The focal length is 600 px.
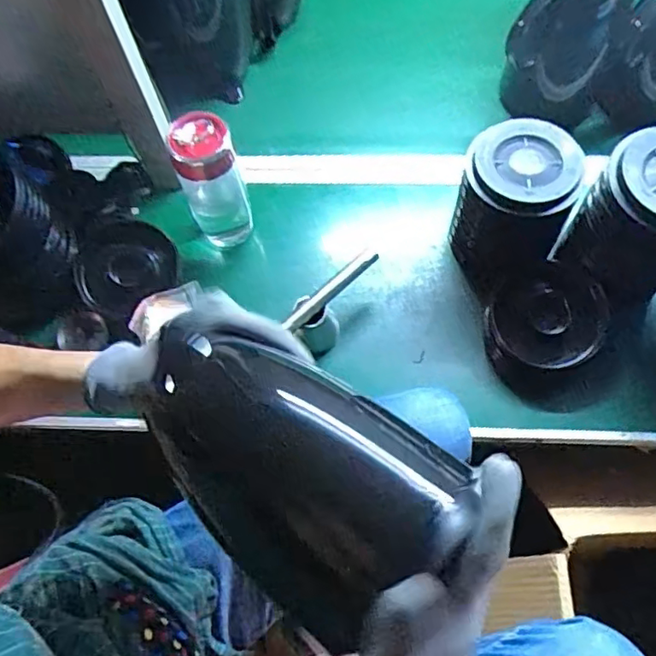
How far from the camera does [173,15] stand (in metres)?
0.770

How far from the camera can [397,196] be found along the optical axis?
799 mm

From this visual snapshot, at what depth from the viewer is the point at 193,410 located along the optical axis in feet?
1.243

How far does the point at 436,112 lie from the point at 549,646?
2.823 ft

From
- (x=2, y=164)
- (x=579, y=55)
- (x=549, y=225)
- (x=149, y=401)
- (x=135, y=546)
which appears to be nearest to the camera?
(x=149, y=401)

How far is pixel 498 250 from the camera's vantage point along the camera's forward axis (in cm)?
70.9

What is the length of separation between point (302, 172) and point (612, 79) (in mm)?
418

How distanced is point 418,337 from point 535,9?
15.62 inches

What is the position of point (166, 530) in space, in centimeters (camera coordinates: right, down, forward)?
(-14.9, 18.6, 54.8)

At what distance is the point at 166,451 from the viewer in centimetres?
38.1

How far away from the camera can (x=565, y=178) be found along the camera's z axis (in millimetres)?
599

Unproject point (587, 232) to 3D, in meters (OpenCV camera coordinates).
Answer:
(0.286, -0.105, 0.658)

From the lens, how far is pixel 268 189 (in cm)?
77.8

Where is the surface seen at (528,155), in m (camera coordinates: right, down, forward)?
(0.211, -0.182, 0.627)

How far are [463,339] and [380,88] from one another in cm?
55.4

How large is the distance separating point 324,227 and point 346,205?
0.143 ft

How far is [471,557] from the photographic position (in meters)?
0.302

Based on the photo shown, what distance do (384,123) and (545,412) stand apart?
2.107 feet

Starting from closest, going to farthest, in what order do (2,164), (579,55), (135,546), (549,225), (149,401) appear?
(149,401) < (135,546) < (2,164) < (549,225) < (579,55)

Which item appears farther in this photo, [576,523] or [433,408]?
[576,523]

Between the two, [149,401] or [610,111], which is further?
[610,111]

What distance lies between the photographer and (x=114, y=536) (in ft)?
1.790
